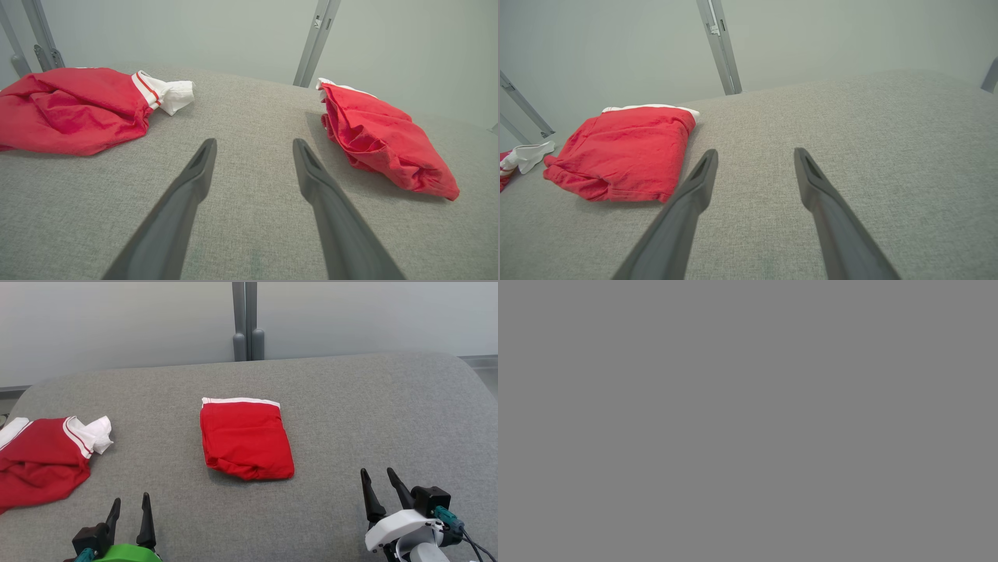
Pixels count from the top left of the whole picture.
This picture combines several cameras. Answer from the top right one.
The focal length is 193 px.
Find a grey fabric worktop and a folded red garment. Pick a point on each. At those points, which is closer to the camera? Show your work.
Grey fabric worktop: at (869, 128), depth ~ 25.3 cm
Folded red garment: at (625, 156), depth ~ 22.6 cm
Depths: 22.6 < 25.3
Closer: folded red garment
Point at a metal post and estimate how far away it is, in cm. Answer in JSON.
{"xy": [719, 46], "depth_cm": 69.1}
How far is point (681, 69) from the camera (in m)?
0.749
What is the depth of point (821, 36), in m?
0.644
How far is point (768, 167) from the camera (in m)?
0.232
